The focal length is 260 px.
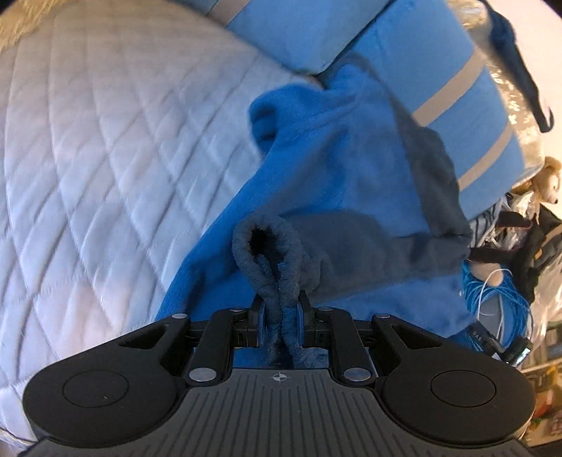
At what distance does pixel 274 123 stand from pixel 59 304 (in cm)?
20.2

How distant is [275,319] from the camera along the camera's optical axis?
0.121 metres

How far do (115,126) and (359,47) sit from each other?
415 millimetres

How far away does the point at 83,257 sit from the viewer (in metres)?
0.137

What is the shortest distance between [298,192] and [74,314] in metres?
0.175

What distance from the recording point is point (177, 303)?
148 millimetres

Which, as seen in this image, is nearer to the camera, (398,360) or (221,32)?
(398,360)

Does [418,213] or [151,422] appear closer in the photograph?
[151,422]

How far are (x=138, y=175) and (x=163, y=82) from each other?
12.4 cm

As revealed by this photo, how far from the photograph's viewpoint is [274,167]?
169mm

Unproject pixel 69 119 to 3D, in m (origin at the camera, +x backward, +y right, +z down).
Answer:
(-0.150, -0.177, -0.099)

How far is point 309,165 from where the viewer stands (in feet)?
0.591

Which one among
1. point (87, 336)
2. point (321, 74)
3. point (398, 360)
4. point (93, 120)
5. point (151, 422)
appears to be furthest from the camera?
point (321, 74)

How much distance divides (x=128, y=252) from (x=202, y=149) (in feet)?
0.389

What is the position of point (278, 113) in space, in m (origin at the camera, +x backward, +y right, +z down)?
(-0.179, -0.001, -0.092)

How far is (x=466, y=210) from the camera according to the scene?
591 mm

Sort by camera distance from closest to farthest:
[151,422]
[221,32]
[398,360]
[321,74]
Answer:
[151,422] → [398,360] → [221,32] → [321,74]

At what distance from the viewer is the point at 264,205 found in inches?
6.45

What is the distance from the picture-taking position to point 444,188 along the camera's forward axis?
401mm

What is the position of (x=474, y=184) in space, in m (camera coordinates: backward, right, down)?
(-0.528, 0.504, -0.137)

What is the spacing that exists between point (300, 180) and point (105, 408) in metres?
0.169

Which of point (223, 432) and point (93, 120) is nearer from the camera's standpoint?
point (223, 432)

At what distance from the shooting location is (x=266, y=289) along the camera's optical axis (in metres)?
0.124
